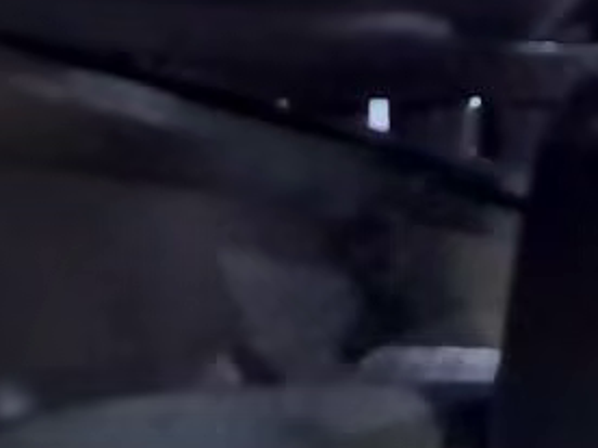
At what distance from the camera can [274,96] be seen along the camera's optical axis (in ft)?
0.24

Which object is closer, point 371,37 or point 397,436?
point 371,37

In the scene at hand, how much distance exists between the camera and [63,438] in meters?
0.09

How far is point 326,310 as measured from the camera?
0.290 ft

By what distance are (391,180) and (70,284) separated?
0.135ft

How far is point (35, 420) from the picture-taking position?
88 millimetres

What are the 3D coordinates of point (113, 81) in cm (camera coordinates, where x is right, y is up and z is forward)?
(-1.8, 1.4, 6.6)

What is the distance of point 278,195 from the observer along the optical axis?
8.5 cm

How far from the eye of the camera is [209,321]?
0.08 meters

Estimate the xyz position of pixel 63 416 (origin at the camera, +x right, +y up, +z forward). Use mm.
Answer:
(-30, -25, 88)

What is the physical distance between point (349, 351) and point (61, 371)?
3.7 cm

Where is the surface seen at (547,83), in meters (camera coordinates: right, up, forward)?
(0.025, 0.014, 0.063)

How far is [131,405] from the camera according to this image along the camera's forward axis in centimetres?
8.7

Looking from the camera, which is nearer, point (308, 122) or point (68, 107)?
point (68, 107)

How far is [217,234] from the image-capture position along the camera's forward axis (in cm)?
8.1

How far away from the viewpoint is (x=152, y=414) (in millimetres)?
86

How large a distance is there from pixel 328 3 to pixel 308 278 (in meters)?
0.04

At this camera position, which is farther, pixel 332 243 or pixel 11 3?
pixel 332 243
